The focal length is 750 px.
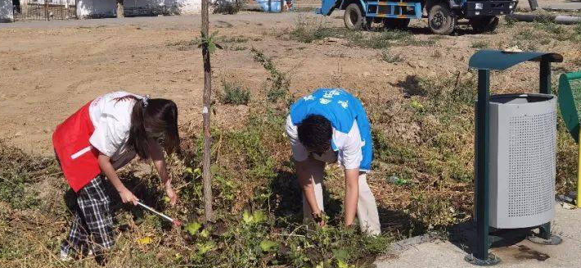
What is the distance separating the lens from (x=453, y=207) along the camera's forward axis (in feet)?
18.6

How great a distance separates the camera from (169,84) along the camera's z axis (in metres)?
11.0

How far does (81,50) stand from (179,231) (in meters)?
12.9

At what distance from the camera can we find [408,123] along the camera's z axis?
7.78 metres

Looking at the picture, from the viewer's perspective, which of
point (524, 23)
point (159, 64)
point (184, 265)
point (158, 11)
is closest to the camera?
point (184, 265)

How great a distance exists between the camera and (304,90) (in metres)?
9.90

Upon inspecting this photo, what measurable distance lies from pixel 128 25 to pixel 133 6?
14.5 meters

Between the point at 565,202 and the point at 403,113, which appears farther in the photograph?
the point at 403,113

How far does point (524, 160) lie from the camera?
4.53 metres

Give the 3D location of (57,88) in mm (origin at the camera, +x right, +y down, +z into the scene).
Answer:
(-3480, -672, 11109)

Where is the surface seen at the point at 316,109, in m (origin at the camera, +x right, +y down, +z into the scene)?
(0.15, -0.15, 4.47)

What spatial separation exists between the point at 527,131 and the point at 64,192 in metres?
3.35

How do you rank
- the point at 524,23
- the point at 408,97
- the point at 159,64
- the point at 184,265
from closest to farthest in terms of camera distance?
the point at 184,265, the point at 408,97, the point at 159,64, the point at 524,23

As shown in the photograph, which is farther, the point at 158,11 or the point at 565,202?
the point at 158,11

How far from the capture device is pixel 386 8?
20161mm

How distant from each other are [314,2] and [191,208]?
50.1 m

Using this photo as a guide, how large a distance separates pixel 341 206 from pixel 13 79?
8.15 m

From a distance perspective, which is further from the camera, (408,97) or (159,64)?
(159,64)

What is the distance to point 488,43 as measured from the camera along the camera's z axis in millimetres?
16074

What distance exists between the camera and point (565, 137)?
7.43 m

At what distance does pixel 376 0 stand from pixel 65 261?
17.0m

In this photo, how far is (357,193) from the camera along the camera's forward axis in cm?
447

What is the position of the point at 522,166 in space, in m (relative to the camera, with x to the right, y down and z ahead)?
(1.38, 0.19, 4.52)
